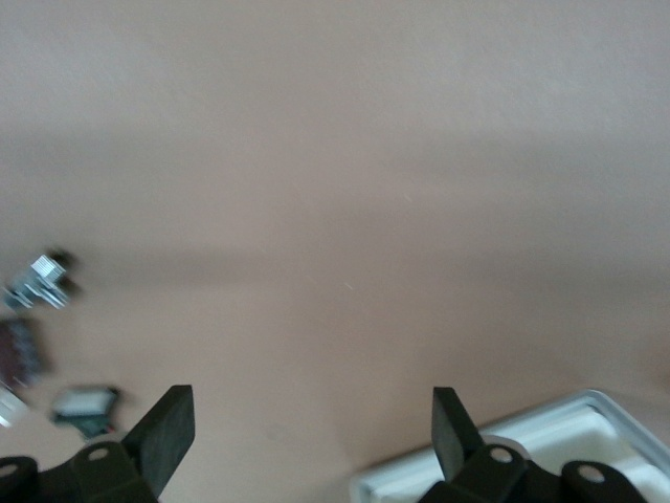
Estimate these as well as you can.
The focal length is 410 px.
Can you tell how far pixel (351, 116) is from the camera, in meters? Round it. about 0.33 m
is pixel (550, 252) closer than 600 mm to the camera yes
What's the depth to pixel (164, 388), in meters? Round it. about 0.40 m
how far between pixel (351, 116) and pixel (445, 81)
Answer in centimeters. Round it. about 8 cm
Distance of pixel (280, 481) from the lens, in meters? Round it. about 0.45 m
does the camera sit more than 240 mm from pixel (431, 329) yes
